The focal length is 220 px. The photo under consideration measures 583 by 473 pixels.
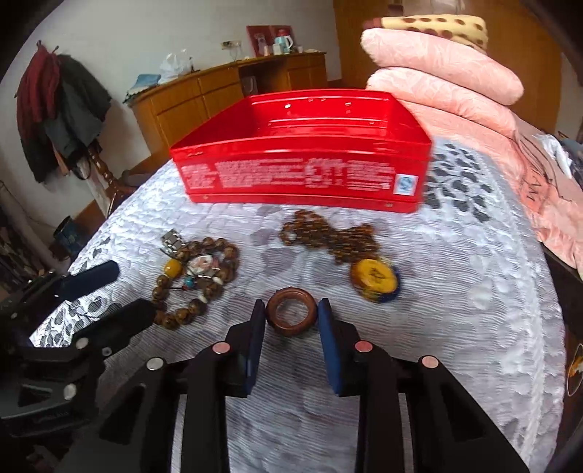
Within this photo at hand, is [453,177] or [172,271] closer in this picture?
[172,271]

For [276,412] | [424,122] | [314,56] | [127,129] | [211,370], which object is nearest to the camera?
[211,370]

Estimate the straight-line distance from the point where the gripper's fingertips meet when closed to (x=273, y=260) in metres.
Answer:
0.048

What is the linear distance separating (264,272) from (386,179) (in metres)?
0.119

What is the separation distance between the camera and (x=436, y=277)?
0.443ft

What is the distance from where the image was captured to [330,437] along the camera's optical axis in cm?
8.4

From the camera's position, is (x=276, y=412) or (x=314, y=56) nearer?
(x=276, y=412)

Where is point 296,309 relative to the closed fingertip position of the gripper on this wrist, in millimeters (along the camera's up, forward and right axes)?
(-2, 7, 2)

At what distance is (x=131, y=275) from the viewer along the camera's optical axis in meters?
0.174

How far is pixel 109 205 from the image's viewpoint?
3.855 ft

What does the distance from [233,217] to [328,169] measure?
0.099m

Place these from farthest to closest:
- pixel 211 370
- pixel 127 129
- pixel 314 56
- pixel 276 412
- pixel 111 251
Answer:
pixel 314 56
pixel 127 129
pixel 111 251
pixel 276 412
pixel 211 370

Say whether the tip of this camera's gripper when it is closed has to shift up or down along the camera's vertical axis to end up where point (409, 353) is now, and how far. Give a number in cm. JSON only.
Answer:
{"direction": "down", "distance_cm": 2.5}

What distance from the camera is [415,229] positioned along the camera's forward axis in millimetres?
167

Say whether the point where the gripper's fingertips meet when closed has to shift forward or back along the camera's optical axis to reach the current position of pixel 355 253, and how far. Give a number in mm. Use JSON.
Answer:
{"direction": "forward", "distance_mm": 26}

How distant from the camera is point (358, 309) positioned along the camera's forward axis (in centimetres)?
13.1

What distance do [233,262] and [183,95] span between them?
5.202ft

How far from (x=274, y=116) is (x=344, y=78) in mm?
4009

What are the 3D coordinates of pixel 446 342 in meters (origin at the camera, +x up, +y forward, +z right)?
(-0.058, 0.104, 0.096)

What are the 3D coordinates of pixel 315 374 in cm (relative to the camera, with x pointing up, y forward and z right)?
(-7.0, 10.9, 1.3)

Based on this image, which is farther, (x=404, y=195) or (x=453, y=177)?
(x=453, y=177)

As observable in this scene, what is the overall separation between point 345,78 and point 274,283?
14.075 feet

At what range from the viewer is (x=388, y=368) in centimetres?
6.4

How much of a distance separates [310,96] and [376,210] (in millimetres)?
248

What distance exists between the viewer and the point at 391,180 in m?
0.160

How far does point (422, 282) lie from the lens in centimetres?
13.5

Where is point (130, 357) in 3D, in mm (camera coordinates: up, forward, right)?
(-82, 120, -119)
